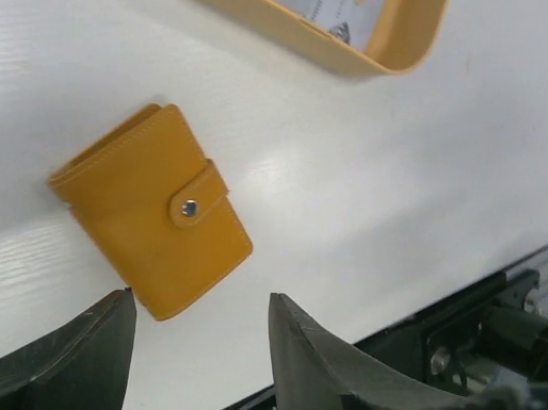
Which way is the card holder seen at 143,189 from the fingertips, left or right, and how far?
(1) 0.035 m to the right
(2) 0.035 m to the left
(2)
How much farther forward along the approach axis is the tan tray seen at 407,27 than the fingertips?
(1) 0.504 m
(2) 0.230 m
(2)
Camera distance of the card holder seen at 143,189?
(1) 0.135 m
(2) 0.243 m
(2)
